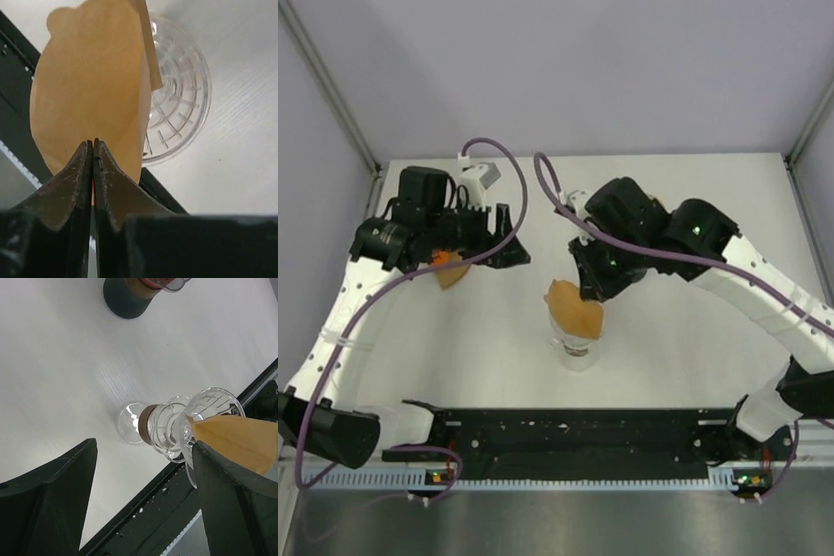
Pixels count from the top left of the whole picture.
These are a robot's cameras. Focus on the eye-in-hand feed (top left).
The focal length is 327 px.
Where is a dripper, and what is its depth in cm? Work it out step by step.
Location: (178, 96)
Edges: (175, 155), (181, 25)
Size in the image = √((181 - 175)² + (155 - 25)²) = 130 px
True size ≈ 16.8 cm
Distance = focal length × true size / size in the image = 327 × 16.8 / 130 = 42.3 cm
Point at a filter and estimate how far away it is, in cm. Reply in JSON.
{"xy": [92, 83], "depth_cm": 17.3}
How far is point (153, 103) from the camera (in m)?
0.427
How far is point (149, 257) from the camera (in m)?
0.031
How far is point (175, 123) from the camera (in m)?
0.427
